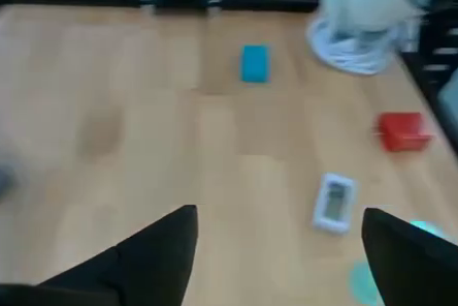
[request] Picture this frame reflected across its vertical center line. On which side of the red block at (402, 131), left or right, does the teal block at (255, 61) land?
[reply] right
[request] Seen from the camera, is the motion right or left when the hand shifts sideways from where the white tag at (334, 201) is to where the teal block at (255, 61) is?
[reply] left
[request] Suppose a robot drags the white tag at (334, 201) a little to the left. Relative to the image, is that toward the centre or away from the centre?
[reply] toward the centre
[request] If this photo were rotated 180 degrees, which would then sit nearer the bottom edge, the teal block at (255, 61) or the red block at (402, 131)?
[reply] the teal block
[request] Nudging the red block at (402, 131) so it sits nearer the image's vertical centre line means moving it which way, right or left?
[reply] left
